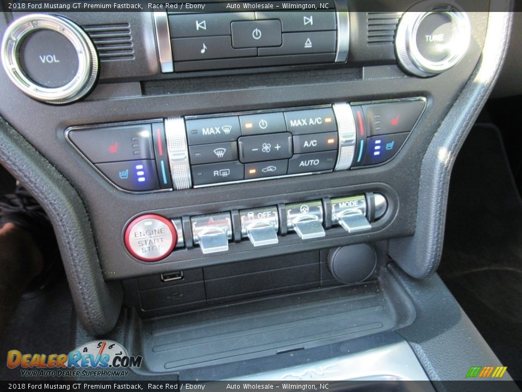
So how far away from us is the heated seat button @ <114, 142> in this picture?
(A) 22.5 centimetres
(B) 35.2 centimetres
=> (B) 35.2 centimetres
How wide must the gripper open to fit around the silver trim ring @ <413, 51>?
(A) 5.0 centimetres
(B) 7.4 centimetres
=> (A) 5.0 centimetres
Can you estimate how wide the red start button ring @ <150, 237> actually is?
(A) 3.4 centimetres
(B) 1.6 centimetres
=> (A) 3.4 centimetres
